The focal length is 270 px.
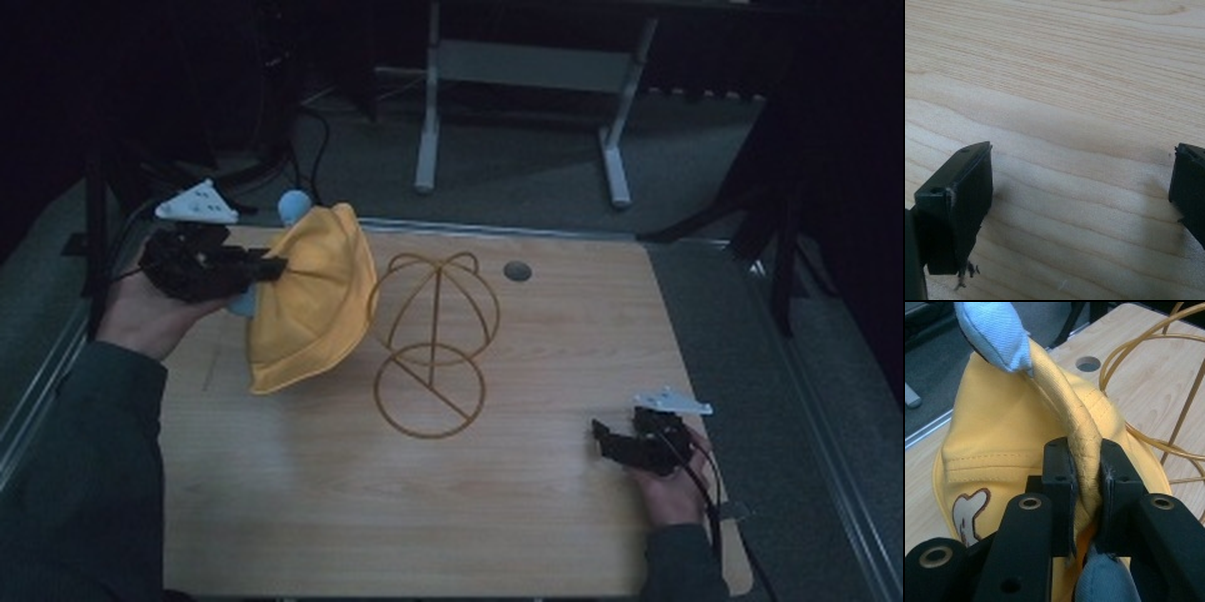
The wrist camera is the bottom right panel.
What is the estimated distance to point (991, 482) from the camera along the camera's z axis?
133 millimetres

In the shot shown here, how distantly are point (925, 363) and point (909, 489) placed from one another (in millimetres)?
1352

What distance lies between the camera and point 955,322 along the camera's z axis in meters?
1.745

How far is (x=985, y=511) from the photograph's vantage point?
0.128 meters

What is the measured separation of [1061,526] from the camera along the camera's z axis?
8.1 cm

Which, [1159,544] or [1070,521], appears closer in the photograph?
[1159,544]

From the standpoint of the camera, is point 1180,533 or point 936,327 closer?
point 1180,533

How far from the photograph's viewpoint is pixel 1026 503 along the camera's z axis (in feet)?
0.243

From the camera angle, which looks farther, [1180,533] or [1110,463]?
[1110,463]

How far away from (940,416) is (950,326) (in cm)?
77.9

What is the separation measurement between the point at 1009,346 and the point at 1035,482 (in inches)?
1.83

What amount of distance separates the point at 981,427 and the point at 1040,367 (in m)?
0.057

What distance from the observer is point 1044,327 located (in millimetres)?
1643

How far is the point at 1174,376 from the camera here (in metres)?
0.508

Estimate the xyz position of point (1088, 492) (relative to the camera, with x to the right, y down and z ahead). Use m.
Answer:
(0.011, 0.013, 0.088)

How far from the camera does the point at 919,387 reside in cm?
141.3

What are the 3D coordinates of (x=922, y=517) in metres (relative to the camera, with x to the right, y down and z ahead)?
(-0.181, 0.090, 0.371)

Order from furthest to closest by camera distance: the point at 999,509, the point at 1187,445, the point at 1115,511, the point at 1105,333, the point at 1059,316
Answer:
the point at 1059,316, the point at 1105,333, the point at 1187,445, the point at 999,509, the point at 1115,511

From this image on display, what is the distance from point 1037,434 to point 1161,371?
1.529 feet

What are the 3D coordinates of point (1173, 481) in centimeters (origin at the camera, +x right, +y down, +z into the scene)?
(16.6, 4.1, 38.1)

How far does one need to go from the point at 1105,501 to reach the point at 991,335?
65 mm

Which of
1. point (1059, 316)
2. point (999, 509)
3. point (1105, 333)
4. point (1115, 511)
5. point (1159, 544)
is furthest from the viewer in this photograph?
point (1059, 316)

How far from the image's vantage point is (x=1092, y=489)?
8.8cm
